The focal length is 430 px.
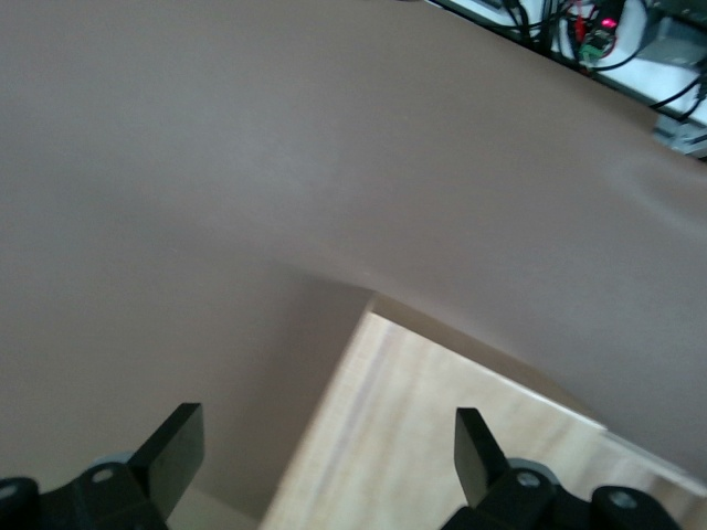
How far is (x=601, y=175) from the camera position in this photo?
61.3cm

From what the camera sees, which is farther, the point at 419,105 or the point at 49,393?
the point at 49,393

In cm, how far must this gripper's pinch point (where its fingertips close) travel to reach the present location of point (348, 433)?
29.2

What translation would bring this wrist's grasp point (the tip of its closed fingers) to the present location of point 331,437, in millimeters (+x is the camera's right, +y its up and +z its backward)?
(-15, -110, -274)

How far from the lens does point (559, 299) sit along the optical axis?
62.3cm

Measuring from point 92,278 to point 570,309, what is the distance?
0.738 meters

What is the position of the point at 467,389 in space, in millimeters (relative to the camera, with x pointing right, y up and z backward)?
(110, -119, -425)

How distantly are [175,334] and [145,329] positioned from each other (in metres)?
0.050

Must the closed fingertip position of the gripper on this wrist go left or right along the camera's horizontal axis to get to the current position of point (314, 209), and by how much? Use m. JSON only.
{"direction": "left", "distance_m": 0.054}

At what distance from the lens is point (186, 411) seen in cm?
14.3

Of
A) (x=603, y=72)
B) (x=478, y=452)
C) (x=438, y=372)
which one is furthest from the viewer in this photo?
(x=603, y=72)

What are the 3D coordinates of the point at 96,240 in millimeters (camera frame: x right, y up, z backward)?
(-414, 47, -675)

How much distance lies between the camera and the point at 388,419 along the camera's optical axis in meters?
0.432

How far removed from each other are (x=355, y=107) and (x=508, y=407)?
0.460 meters

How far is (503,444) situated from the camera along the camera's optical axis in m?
0.425

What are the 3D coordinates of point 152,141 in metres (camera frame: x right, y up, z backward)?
(-0.317, 0.199, -0.661)

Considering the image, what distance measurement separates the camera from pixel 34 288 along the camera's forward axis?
2.253 ft

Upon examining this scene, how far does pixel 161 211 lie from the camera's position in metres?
0.665

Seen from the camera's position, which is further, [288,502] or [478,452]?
[288,502]

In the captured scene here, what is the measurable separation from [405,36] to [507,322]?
44.7cm

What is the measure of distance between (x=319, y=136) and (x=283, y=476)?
1.730ft

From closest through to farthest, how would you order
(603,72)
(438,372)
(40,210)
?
(438,372), (603,72), (40,210)

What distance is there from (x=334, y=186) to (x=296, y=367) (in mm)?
281

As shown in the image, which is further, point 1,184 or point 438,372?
point 1,184

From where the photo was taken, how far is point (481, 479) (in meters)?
0.117

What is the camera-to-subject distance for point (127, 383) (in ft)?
2.232

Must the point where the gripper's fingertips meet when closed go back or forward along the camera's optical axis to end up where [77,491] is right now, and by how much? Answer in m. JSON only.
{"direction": "back", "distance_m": 0.063}
